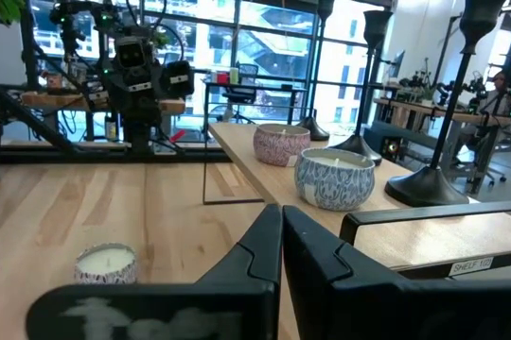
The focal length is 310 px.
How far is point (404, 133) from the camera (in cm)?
333.2
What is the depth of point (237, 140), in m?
0.414
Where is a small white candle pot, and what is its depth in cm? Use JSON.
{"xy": [105, 263], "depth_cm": 33.0}
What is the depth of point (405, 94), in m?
3.510
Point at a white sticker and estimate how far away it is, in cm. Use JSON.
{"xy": [471, 265], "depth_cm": 19.4}
